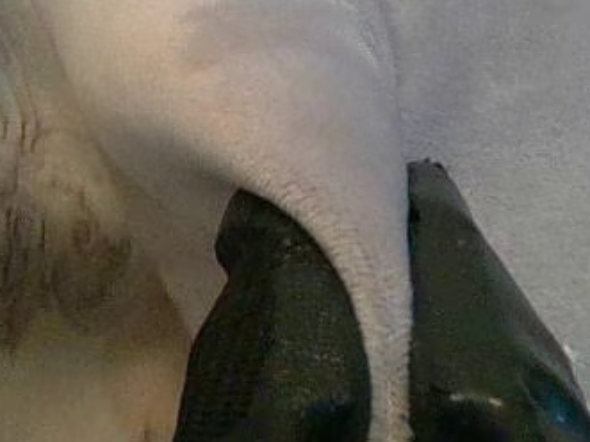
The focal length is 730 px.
Give the 3D distance separating the spot at pixel (503,170) and the spot at pixel (564,84). (Unit: millimetres) Answer: 18
From where this photo was taken, how far away is the spot at pixel (475,130), in millimetres? Answer: 108
I'm trying to tell which is farther from the camera, the spot at pixel (289,262) or the spot at pixel (503,170). Answer: spot at pixel (503,170)
Let me check the distance from the spot at pixel (544,245) to the spot at pixel (182,111). (Unit: millimetres) Answer: 53
what is distance of the spot at pixel (460,202) to the camera
(Unit: millimetres) Answer: 80
Would you say the spot at pixel (182,111) sits under 60 mm away from the camera? Answer: No
Tell me how far into the scene the spot at pixel (564,84) sits, measured from the camera. (Unit: millimetres) Answer: 111
